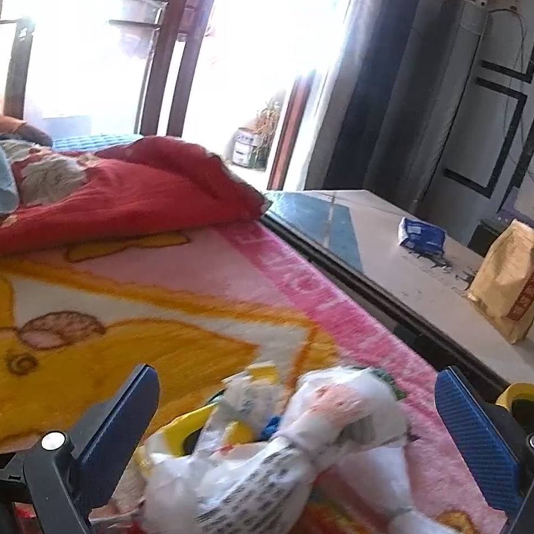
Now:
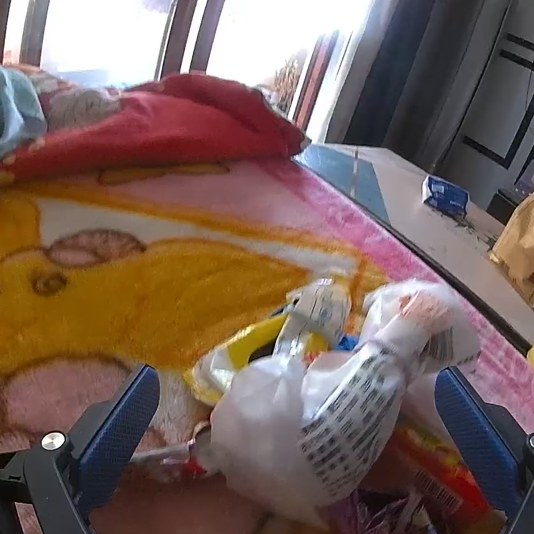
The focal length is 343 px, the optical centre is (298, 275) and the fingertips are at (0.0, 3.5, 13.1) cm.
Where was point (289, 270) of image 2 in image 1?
[237, 346]
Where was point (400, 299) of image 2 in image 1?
[318, 390]
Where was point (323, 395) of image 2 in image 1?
[226, 486]
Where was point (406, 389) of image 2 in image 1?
[320, 472]
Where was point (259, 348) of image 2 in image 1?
[190, 435]
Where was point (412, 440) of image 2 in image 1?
[325, 518]
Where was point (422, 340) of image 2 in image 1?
[332, 433]
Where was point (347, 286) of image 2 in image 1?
[293, 359]
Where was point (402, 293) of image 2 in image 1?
[324, 382]
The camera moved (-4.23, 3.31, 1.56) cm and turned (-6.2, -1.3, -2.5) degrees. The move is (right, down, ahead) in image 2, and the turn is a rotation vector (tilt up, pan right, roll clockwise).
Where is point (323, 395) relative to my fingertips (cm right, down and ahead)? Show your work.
Same point in image 1: (226, 486)
Lens distortion: too large to triangulate
Estimated depth: about 11.9 cm
Right of the camera: about 0.9 cm
Down from the camera: about 4.4 cm
Offset = (right, down, depth) - fingertips = (0.9, 4.4, 11.9) - (0.0, 3.5, 13.1) = (0.9, 0.9, -1.2) cm
Is that point where the fingertips would close? yes
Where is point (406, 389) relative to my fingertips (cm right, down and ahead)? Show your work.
Same point in image 1: (320, 472)
Lens distortion: too large to triangulate
Estimated depth: about 15.0 cm
Right of the camera: about 5.1 cm
Down from the camera: about 5.4 cm
Offset = (right, down, depth) - fingertips = (5.1, 5.4, 15.0) - (0.0, 3.5, 13.1) = (5.1, 1.9, 1.9) cm
Is that point where the fingertips would close? no
